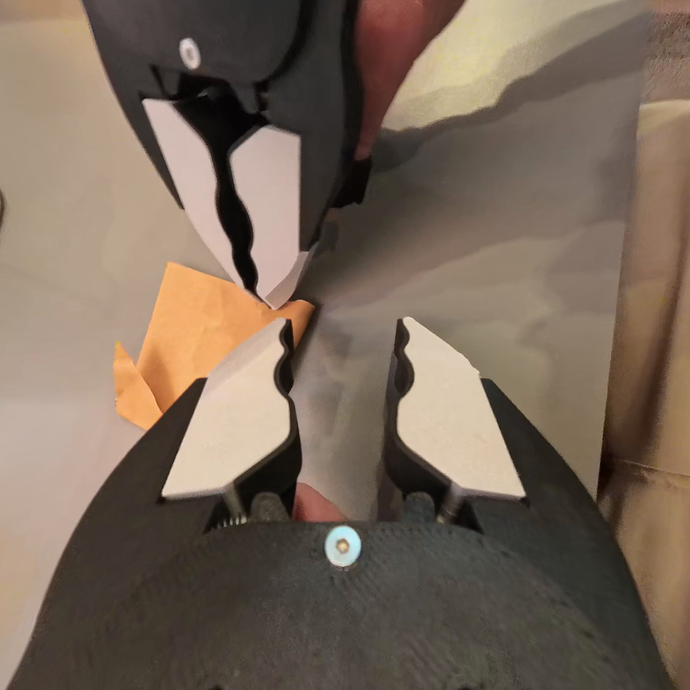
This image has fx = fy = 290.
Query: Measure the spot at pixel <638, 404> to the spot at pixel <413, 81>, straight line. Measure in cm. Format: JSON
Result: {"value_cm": 22.3}
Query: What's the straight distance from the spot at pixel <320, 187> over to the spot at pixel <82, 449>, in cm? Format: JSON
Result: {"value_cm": 21.9}
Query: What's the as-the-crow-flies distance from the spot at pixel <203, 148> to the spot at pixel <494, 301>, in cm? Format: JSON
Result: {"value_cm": 14.2}
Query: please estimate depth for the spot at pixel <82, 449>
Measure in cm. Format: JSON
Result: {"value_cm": 18.6}
